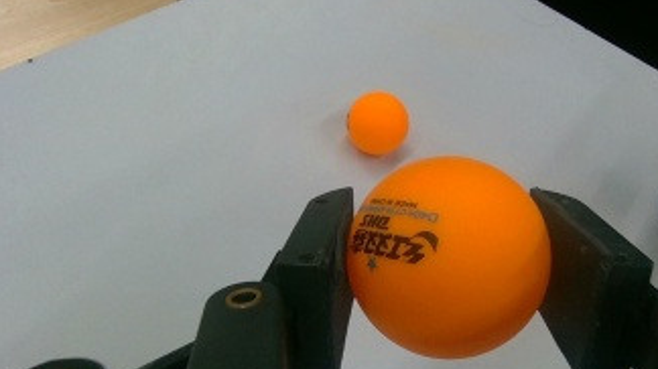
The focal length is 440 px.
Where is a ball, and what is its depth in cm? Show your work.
Pixel: (447, 258)
Endpoints: (348, 257), (549, 257)
Apparent size = 549 − 348 = 201 px
Actual size ≈ 4.0 cm
Depth = focal length × actual size ÷ apparent size = 440 × 4.0 ÷ 201 = 8.8 cm
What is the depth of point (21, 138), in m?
0.25
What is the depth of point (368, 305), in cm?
8.7
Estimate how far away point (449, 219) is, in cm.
8.2
